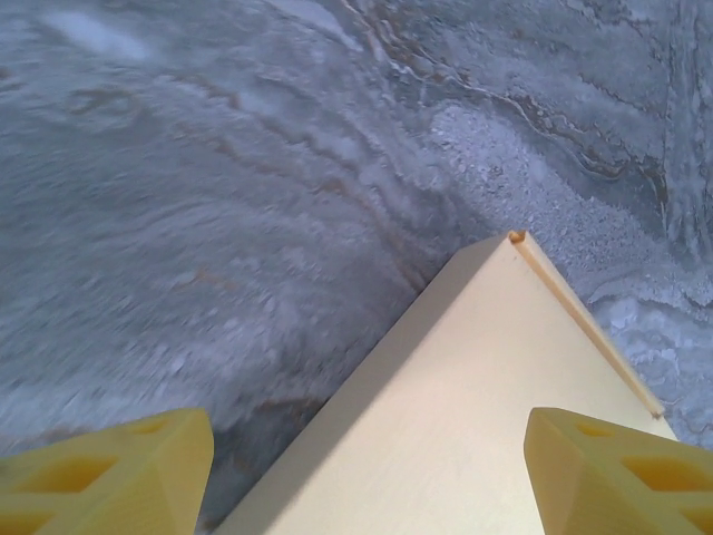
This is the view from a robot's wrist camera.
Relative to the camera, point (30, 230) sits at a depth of 139 mm.
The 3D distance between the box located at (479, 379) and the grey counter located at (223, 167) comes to 121 mm.
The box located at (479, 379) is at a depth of 148 mm.
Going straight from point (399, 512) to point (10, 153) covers 167 mm.
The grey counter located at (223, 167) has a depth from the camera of 165 mm.
